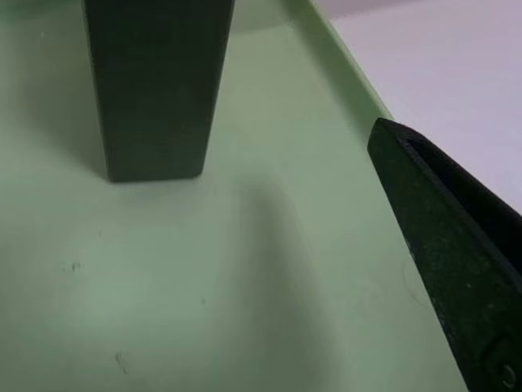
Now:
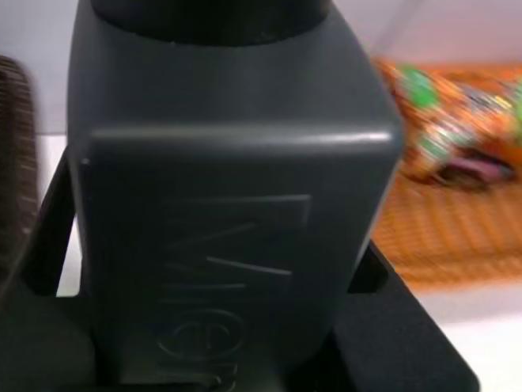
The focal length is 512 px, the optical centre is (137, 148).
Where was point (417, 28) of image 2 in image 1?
out of view
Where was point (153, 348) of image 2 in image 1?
on the gripper
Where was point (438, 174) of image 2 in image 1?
out of view
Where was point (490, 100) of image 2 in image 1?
out of view
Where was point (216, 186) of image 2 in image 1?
on the gripper
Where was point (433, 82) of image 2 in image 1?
out of view
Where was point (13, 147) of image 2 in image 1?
out of view
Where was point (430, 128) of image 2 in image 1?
out of view
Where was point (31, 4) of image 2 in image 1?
out of view
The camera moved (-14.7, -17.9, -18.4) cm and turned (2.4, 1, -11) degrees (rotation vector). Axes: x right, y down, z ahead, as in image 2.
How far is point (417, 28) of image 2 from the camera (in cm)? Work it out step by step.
In image 1: out of view, so can't triangulate
Depth ≈ 42.4 cm
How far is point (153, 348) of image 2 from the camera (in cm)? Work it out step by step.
In image 1: it moves with the camera, so can't triangulate
Depth ≈ 7.0 cm
